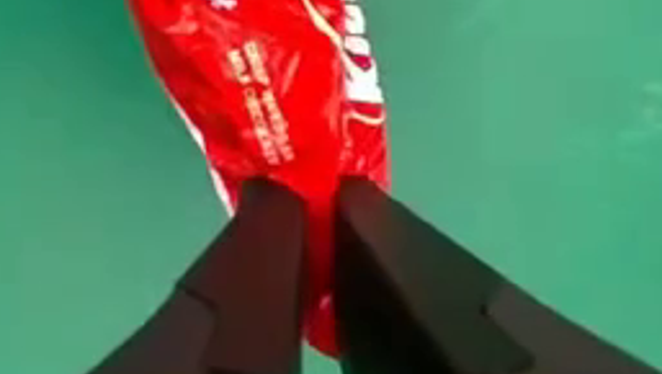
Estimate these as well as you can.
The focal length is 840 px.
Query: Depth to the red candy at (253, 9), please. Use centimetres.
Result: 10.1 centimetres
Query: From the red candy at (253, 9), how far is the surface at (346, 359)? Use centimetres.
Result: 4.3 centimetres
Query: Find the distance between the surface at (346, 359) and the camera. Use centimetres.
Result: 9.8 centimetres
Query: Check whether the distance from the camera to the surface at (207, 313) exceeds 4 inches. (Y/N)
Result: N
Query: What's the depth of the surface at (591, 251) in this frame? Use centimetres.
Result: 16.5 centimetres
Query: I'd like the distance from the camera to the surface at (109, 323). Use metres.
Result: 0.152 metres
